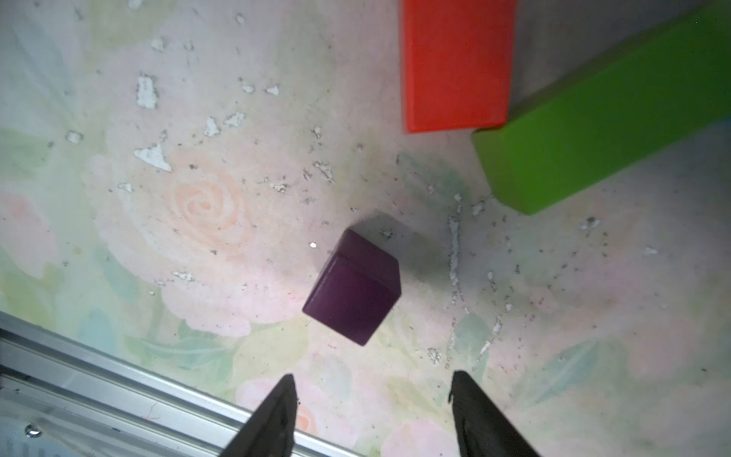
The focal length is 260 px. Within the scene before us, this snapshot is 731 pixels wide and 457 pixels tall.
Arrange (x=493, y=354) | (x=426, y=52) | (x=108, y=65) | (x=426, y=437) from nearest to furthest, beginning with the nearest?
(x=426, y=52) → (x=108, y=65) → (x=493, y=354) → (x=426, y=437)

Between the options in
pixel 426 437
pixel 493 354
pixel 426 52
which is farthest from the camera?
pixel 426 437

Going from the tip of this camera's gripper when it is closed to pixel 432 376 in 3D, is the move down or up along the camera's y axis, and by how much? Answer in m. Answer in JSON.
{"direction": "down", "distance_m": 0.025}

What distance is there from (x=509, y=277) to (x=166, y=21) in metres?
0.174

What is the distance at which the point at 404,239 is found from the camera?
0.120m

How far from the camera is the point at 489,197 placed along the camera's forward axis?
112 mm

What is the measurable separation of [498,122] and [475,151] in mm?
29

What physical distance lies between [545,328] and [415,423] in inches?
3.64

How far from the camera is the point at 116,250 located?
129 millimetres

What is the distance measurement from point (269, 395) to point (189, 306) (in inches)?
3.41

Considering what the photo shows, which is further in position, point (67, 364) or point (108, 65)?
point (67, 364)

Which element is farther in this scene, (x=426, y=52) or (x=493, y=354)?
(x=493, y=354)

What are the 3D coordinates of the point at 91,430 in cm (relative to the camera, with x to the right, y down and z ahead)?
(-18.8, 12.5, 17.5)

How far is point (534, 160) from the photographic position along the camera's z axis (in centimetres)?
8.1

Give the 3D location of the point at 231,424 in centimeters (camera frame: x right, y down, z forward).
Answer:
(-8.8, 11.6, 16.7)

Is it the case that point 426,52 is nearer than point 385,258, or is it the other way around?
point 426,52

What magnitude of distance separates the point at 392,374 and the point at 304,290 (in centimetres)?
6.8

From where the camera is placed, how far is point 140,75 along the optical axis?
4.04 inches

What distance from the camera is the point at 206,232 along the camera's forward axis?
12.3cm

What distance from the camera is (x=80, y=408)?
169 mm

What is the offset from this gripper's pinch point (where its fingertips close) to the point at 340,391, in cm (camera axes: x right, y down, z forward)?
(-1.6, 3.7, 5.7)

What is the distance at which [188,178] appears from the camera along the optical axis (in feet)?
0.378

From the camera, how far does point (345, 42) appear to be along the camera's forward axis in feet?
0.314

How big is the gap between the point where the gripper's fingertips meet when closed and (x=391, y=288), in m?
0.033

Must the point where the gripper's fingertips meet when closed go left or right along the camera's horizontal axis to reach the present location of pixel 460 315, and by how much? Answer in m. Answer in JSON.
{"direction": "right", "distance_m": 0.047}

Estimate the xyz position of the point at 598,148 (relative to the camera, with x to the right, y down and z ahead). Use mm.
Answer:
(70, -24, 78)

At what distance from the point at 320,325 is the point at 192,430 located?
0.123 meters
